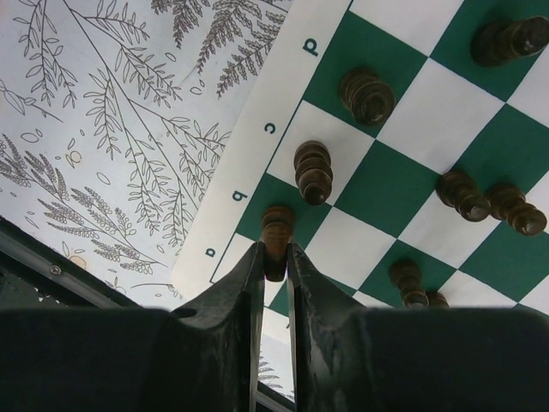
Prompt: If the dark pawn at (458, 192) were slid right in the camera's view with the gripper held still, would the two get closer?
Response: no

Prompt: Where should a robot be, left or right of the green-and-white checked board at (475, 119), to push it away from the side edge of the picture it's nearest?
Response: right

Prompt: If you stood in front of the camera looking at it, would the green-and-white checked board at (475, 119) be on your left?
Response: yes

Prompt: Which side of the gripper, left or right, faces away from the dark pawn in the camera image?
Response: left

